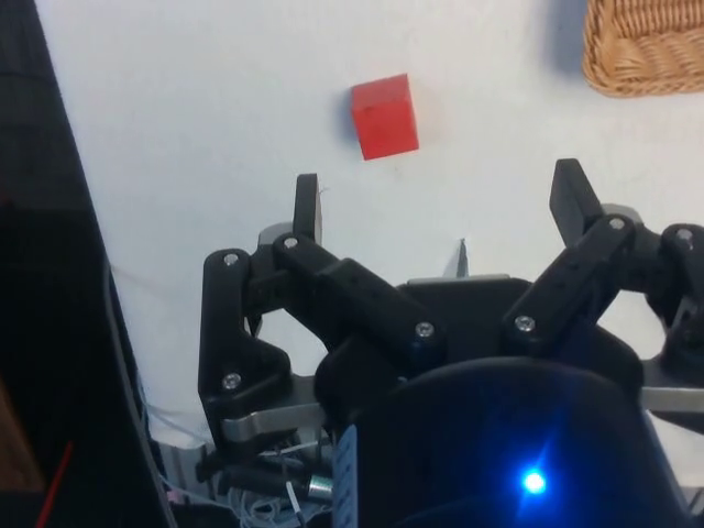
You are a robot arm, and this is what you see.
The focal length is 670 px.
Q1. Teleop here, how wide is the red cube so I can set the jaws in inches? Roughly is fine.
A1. 2

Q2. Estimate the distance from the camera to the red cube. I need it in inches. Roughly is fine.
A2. 22

